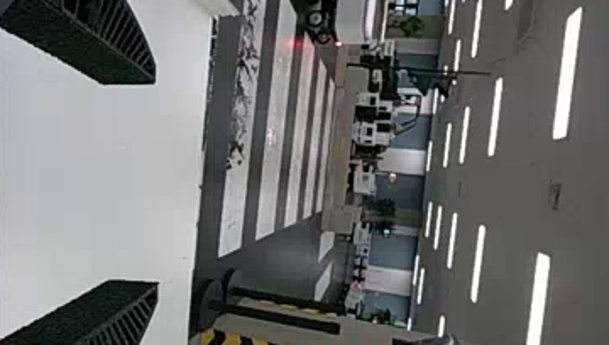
The surface at (562, 98) is less than 2m from camera, true? Reply YES or NO. NO.
From this vantage point, how far off is the surface at (606, 212)? Roughly is fine. About 2.8m.
From where this photo was taken, how far away is the surface at (444, 5)? Roughly is fine. About 12.4m.
Measure the surface at (163, 318) to the surface at (444, 5), straight line. Roughly is fine. About 14.0m.
For this image, determine the depth of the surface at (242, 100). Roughly is fine. About 2.7m.
Less than 10m from the camera: is that where the surface at (476, 183) is? Reply YES or NO. YES.
Which sits in front relative to the camera, the surface at (163, 318) or the surface at (433, 290)? The surface at (163, 318).
